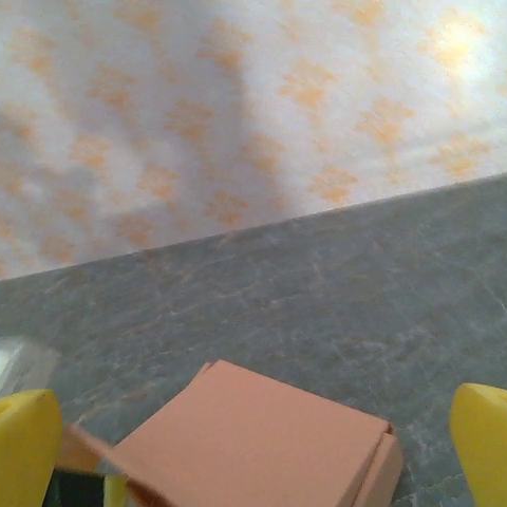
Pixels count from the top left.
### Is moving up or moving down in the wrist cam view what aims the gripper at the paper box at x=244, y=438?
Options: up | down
down

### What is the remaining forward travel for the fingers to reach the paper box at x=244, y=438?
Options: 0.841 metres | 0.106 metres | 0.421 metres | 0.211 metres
0.106 metres

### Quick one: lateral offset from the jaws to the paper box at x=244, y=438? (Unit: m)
left by 0.005 metres

